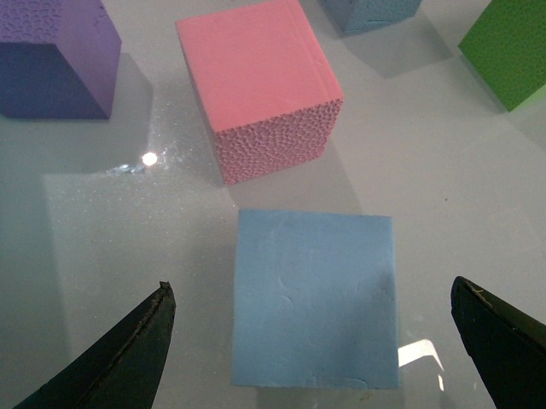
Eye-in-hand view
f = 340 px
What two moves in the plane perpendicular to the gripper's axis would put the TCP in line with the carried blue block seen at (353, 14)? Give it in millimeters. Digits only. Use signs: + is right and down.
44, -69
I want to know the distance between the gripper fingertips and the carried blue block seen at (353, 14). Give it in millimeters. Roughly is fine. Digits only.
195
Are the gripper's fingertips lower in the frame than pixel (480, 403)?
no
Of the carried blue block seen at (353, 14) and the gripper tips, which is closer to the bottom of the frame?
the gripper tips
